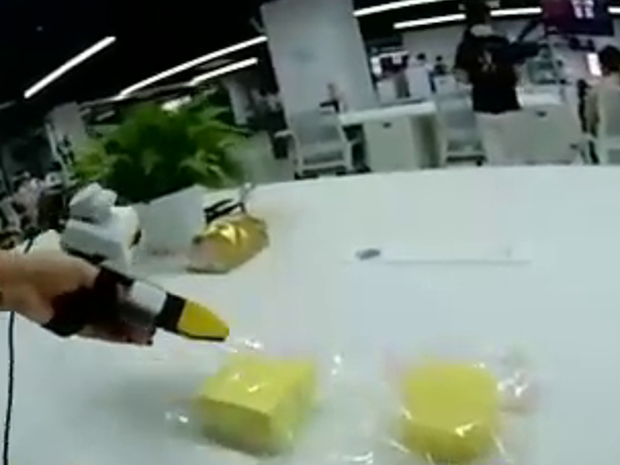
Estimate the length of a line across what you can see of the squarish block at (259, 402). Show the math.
True span ~ 10.0 cm
Opposite edges: (201, 388), (312, 416)
Apparent span = sqrt((312 - 201)**2 + (416 - 388)**2) = 114 px
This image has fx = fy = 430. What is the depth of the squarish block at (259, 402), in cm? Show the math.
Distance from the camera = focal length * true span / apparent span = 430 * 10.0 / 114 = 37.7 cm
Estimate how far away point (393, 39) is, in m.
4.77
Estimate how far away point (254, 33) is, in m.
4.87
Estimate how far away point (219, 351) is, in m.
0.51
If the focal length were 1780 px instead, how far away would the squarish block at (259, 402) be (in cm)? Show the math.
Distance from the camera = focal length * true span / apparent span = 1780 * 10.0 / 114 = 156.1 cm
